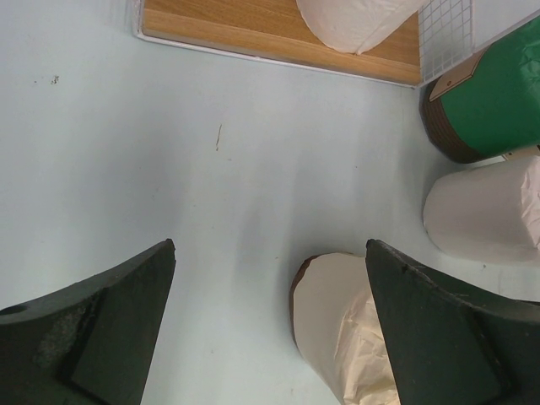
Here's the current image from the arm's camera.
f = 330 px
As the camera sees it, on which side, right or left, is the cream-white paper-wrapped roll seen at (483, 210) free to be touched without a sideways swipe also catching the cream-white paper towel roll seen at (349, 25)?
Options: right | left
right
In image coordinates where x increases rightward, what sign, negative or positive, does the horizontal displacement from the cream-white paper towel roll seen at (349, 25) to the cream-white paper-wrapped roll seen at (483, 210) have?
Options: negative | positive
positive
